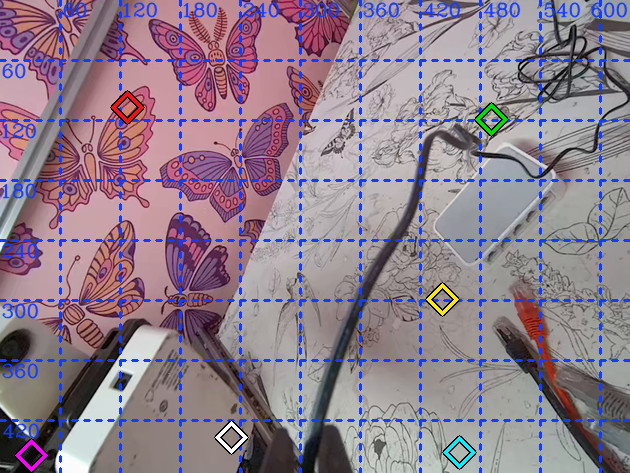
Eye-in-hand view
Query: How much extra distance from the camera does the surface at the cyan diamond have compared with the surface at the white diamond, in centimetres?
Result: 9.1
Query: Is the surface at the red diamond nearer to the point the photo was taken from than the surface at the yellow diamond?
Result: Nope.
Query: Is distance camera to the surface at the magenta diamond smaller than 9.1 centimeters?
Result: Nope.
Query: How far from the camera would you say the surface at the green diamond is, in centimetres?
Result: 42.1
